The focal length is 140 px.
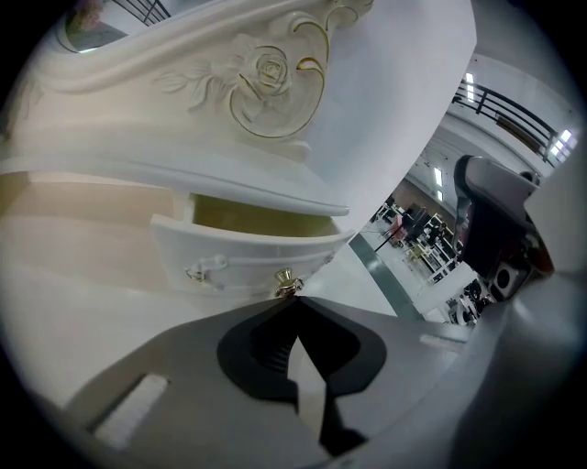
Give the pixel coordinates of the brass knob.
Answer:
[285, 283]

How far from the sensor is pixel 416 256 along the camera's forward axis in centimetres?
380.6

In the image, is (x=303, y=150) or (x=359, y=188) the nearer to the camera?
(x=303, y=150)

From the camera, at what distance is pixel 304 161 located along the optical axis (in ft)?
0.74

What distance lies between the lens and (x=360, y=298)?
7.83 inches

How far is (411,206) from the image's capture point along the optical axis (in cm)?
429.6

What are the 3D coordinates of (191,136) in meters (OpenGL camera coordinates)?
(-0.129, 0.117, -0.126)

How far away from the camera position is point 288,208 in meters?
0.10

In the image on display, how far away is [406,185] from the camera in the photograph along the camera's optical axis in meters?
4.25

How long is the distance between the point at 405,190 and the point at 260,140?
6030 millimetres

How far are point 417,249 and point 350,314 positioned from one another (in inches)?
215.62

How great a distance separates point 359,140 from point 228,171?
0.32 m

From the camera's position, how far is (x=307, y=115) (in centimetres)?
16.3

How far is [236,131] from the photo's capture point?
0.15m

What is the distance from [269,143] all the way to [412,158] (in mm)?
610

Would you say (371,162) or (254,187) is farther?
(371,162)

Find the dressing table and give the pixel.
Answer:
(83, 275)

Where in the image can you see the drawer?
(240, 261)

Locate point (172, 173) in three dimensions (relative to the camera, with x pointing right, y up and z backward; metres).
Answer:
(-0.075, 0.036, -0.064)

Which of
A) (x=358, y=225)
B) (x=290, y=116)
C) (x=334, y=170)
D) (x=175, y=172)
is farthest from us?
(x=358, y=225)
